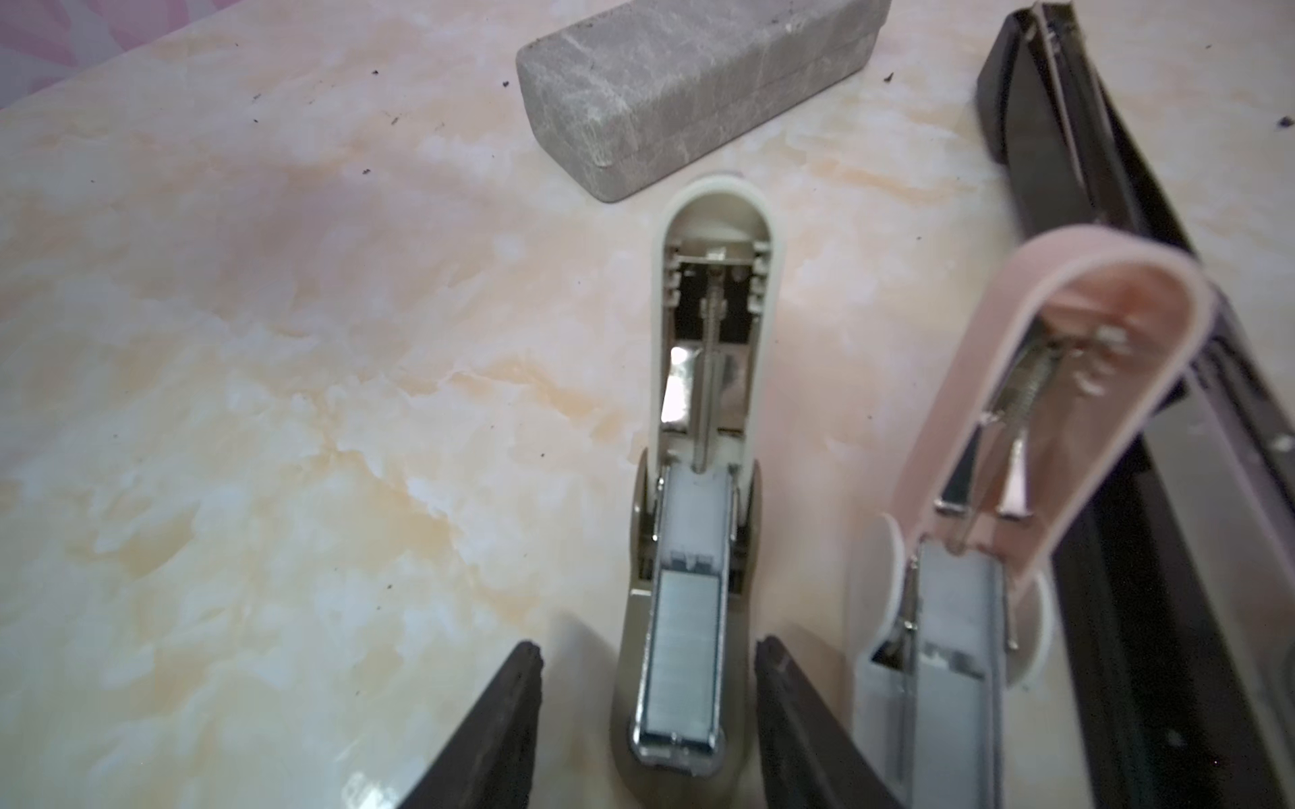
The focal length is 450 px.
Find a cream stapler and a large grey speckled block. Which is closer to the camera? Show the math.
Cream stapler: at (680, 723), depth: about 8.4 cm
Large grey speckled block: at (645, 85), depth: about 16.0 cm
Comparison: 8.4 < 16.0
Answer: cream stapler
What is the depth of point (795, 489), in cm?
12.1
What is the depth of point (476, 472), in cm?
12.9
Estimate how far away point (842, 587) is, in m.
0.108
